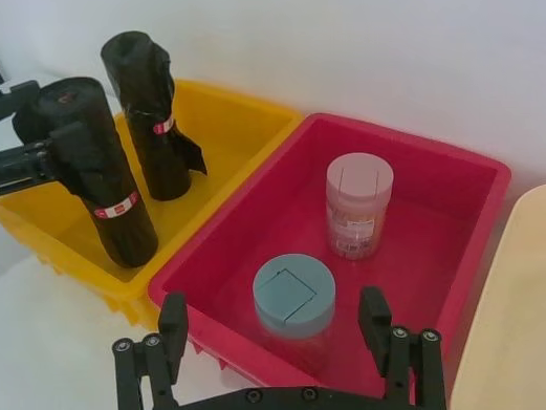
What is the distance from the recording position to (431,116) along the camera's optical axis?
356 mm

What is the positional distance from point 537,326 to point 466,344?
128 millimetres

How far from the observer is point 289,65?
39.9cm

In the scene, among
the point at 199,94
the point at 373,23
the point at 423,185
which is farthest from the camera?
the point at 199,94

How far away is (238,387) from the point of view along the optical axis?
289mm

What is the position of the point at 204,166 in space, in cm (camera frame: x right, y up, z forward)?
(-7.2, 4.1, 43.2)

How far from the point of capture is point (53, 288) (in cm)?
35.2

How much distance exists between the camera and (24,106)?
0.26 meters

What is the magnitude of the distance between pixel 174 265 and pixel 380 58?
237 mm

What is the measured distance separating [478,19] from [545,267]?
0.20 m

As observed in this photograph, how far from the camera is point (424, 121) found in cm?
36.1

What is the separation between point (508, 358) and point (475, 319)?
0.316ft

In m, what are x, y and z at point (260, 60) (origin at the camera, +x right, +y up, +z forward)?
(-0.013, 0.145, 0.414)

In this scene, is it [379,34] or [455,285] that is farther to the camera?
[379,34]

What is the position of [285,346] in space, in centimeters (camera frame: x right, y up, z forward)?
(0.7, -8.6, 24.9)

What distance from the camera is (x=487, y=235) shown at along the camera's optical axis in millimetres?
282

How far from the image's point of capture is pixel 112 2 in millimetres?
473

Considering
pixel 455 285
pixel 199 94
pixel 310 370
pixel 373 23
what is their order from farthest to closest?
pixel 199 94 → pixel 373 23 → pixel 310 370 → pixel 455 285

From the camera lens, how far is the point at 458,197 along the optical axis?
0.36 m

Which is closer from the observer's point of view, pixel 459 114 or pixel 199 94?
pixel 459 114

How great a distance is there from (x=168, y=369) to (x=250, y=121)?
323 mm

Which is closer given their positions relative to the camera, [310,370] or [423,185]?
[310,370]

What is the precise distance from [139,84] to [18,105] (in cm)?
9.3
